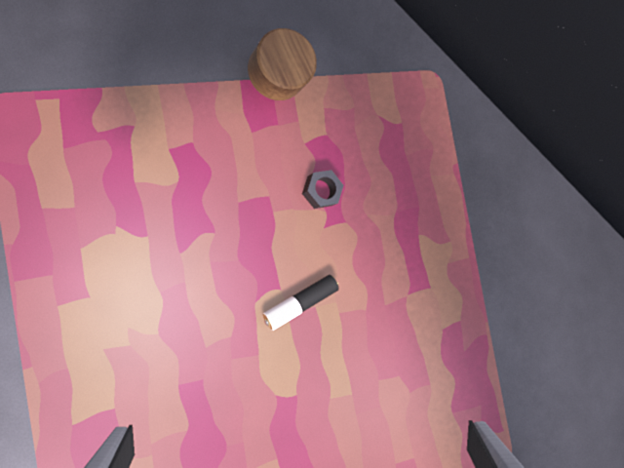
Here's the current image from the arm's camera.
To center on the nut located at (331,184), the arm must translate right.
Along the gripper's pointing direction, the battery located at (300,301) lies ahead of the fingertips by 15.8 cm.
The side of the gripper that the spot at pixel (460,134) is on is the right.
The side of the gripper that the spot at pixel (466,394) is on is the right.
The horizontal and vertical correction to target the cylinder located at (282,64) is 0.7 cm left and 10.5 cm up.
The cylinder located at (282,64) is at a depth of 31.8 cm.
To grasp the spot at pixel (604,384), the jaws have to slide right.
